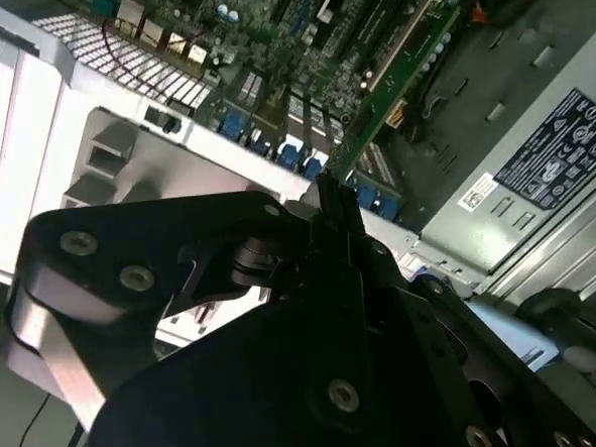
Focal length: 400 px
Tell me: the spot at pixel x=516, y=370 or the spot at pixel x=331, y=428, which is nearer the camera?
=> The spot at pixel x=331, y=428
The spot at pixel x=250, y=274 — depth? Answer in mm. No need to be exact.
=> Approximately 114 mm
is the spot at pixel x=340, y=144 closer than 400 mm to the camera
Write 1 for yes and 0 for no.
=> 1
